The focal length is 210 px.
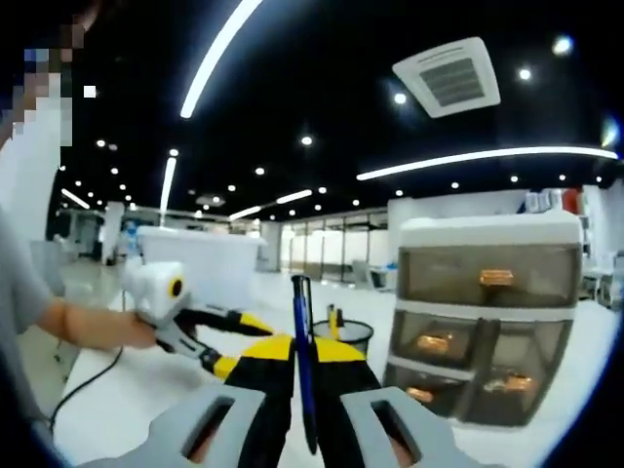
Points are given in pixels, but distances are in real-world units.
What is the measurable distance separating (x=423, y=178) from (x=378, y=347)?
14.046 feet

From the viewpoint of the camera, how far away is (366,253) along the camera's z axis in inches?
202.66

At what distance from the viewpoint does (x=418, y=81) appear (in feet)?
4.05

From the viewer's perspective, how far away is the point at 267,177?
4.18m

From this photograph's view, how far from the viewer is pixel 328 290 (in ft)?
3.63

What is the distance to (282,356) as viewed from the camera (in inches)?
3.27

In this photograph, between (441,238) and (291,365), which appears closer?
(291,365)

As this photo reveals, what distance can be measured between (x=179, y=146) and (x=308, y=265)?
13.765ft

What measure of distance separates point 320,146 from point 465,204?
3462 mm

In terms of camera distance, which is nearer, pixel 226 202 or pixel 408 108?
pixel 408 108

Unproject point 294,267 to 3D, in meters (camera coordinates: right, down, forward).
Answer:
(-0.304, 0.698, 5.552)

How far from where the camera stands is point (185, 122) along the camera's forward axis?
2.21 meters

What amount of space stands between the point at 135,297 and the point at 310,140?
3.15m

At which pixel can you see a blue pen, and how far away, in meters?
(305, 376), 0.104 meters

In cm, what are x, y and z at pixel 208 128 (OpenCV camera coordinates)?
(-143.0, -166.0, 244.7)

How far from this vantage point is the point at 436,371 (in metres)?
0.15

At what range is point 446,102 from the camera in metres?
1.38

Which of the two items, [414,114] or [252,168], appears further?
[252,168]
